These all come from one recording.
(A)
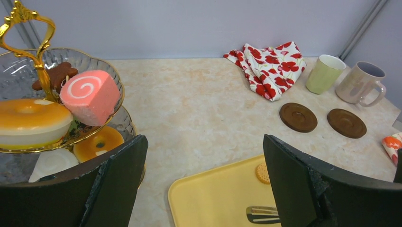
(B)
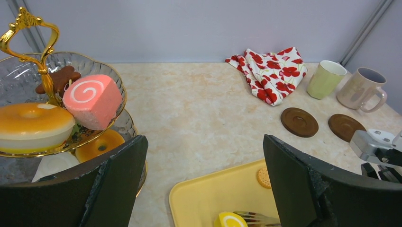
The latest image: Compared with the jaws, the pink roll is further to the left in the image.
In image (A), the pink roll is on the left.
